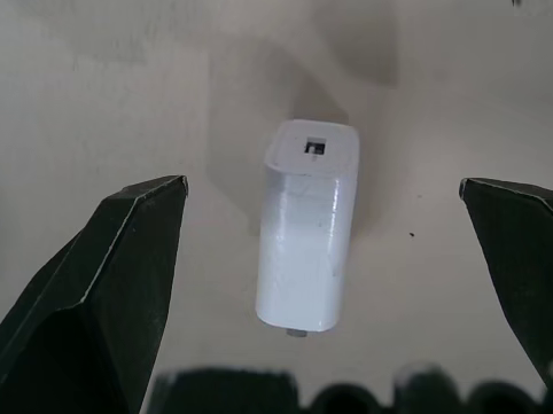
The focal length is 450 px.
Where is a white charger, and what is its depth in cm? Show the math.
Pixel: (308, 226)
Endpoints: (298, 330), (315, 122)
Span in pixels = √((315 - 298)² + (330 - 122)²) = 209 px
Real span ≈ 5.8 cm
Distance from the camera = focal length · real span / span in pixels = 450 · 5.8 / 209 = 12.5 cm
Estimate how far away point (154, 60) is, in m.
0.146
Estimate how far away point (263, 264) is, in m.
0.123
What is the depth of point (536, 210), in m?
0.077
